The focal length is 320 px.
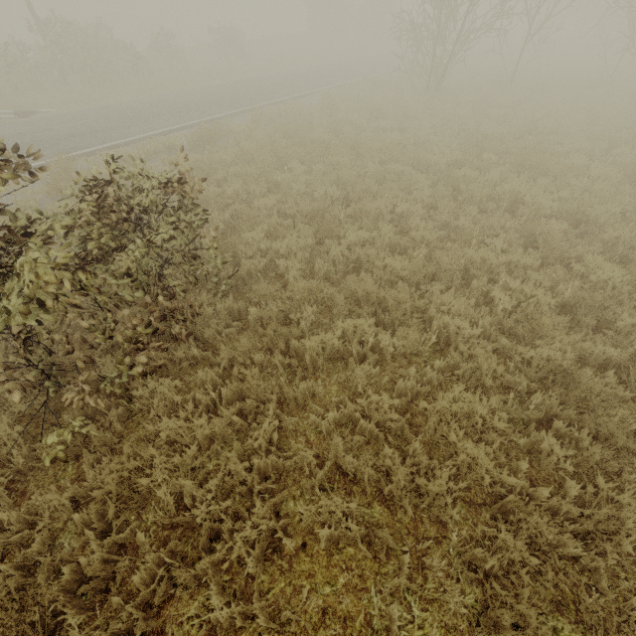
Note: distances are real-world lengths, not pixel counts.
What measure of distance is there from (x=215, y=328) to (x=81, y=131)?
12896 millimetres

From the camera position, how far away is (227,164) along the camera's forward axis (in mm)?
9539

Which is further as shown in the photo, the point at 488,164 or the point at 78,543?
the point at 488,164

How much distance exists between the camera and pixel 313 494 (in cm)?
327

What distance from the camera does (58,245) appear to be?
6875 mm

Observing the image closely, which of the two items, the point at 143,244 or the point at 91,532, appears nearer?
the point at 91,532

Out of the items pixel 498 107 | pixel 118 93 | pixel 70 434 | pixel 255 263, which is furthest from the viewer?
pixel 118 93

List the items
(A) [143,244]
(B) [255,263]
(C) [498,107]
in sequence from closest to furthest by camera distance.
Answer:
(A) [143,244] < (B) [255,263] < (C) [498,107]

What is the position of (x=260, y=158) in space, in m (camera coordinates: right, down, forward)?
(-1.81, -5.05, 10.07)

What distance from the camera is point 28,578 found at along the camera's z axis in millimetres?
2701

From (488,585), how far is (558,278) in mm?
4742

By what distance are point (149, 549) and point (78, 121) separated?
16.9m

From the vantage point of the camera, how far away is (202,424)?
370cm

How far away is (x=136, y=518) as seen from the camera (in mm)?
3148

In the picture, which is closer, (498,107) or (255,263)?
(255,263)

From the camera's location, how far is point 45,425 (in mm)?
3887

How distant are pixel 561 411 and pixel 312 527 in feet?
9.86

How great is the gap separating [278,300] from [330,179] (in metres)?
4.62

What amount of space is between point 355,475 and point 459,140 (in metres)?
12.0

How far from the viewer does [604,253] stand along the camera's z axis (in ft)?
20.2

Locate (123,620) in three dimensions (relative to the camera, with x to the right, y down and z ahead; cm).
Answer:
(-151, 235, 247)

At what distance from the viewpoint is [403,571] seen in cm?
272

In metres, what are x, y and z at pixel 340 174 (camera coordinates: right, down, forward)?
(0.56, -3.60, 7.97)
